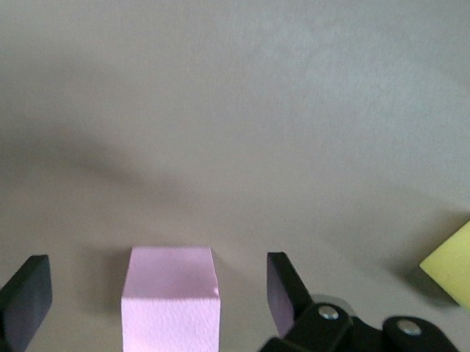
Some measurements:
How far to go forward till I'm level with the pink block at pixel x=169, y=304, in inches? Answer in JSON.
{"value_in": 2}

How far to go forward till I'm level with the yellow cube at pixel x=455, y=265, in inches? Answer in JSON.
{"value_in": 4}

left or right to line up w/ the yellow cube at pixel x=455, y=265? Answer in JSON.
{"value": "right"}

